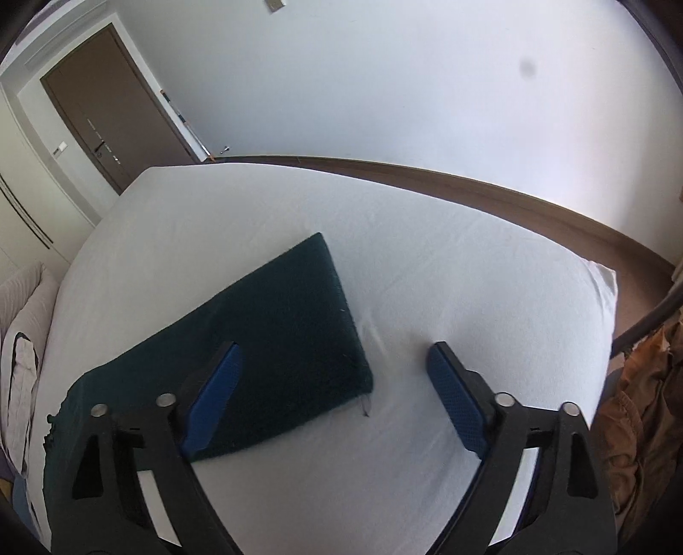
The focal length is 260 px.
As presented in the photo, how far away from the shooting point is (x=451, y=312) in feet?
0.613

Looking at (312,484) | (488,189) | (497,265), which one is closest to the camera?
(312,484)

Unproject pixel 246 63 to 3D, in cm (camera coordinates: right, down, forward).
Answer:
(-65.1, -148.4, 136.3)

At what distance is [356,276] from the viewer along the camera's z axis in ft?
0.752

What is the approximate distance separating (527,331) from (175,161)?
11.290 feet

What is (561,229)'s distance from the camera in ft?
3.352

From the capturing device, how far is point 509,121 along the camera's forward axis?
0.877m

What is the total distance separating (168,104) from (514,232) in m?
3.502

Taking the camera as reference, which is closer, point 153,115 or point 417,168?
point 417,168

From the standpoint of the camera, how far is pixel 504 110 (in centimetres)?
84.8

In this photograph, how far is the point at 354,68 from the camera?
1.110 meters

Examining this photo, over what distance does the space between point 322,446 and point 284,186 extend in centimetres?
30.9

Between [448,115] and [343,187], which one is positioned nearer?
[343,187]

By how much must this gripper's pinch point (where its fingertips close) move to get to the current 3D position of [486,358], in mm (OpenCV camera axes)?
(105, 26, 30)

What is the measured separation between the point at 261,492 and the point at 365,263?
0.214 m

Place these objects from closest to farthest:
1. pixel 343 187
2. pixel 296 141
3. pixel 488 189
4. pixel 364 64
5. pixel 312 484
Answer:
pixel 312 484, pixel 343 187, pixel 364 64, pixel 488 189, pixel 296 141

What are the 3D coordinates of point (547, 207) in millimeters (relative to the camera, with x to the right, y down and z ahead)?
(1130, -345, 1050)

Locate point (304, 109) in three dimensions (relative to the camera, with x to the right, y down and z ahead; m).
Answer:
(-0.228, -1.104, 1.539)

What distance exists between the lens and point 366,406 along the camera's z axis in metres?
0.168

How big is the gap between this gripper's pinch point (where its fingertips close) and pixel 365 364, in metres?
0.063

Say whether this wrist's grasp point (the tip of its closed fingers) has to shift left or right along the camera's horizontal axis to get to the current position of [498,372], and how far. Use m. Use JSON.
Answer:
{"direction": "right", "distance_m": 0.113}

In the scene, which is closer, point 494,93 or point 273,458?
point 273,458

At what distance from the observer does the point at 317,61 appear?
1.162m

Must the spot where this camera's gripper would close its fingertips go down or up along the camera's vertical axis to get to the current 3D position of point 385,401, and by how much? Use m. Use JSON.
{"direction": "down", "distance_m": 0.054}

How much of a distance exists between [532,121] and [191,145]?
330.0 cm

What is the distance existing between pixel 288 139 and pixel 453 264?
80.47 inches

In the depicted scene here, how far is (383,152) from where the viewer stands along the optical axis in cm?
153.5
